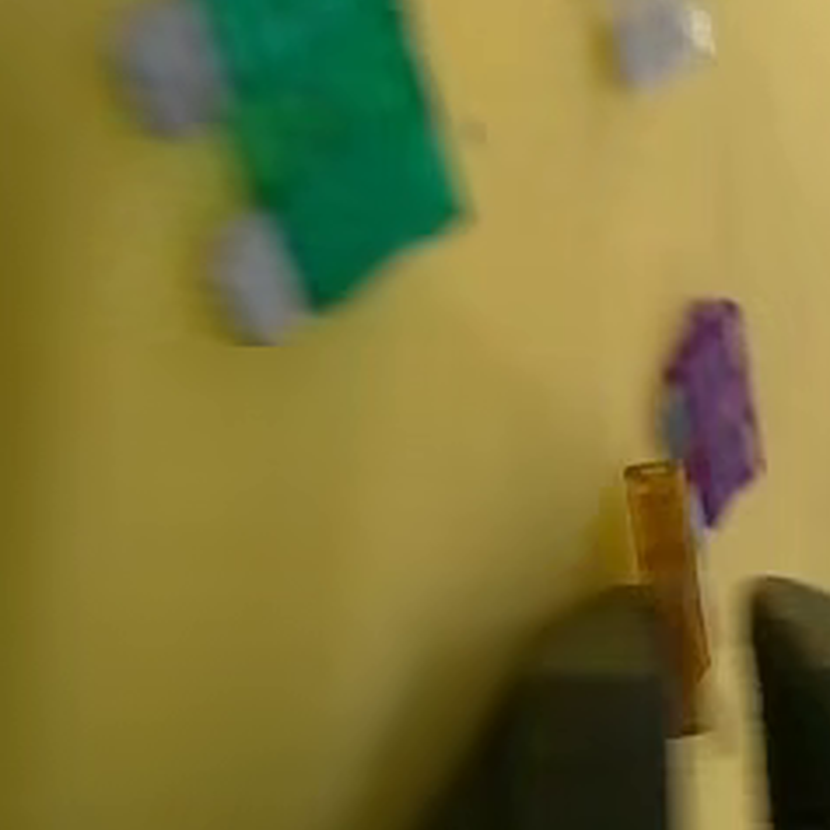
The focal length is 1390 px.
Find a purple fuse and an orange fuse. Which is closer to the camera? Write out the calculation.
Purple fuse: at (712, 400), depth ≈ 13.0 cm
Orange fuse: at (663, 586), depth ≈ 10.6 cm
Compare the depths: 10.6 < 13.0
Answer: orange fuse
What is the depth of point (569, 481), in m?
0.103
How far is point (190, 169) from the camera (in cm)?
6.4
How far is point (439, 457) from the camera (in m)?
0.085
